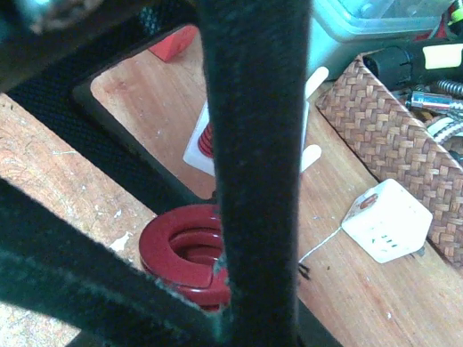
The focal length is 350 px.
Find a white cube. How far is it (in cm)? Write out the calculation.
Pixel: (387, 221)
Edge pixels: (361, 196), (417, 250)
Apparent size = sqrt((417 - 361)**2 + (250 - 196)**2) = 78 px
Physical size ~ 7.5 cm
Depth = focal length * physical size / apparent size = 350 * 7.5 / 78 = 33.7 cm
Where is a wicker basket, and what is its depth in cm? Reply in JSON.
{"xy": [391, 141], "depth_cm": 39.2}
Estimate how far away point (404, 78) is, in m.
0.389
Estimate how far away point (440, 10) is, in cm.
43.6
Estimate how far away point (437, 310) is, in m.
0.363
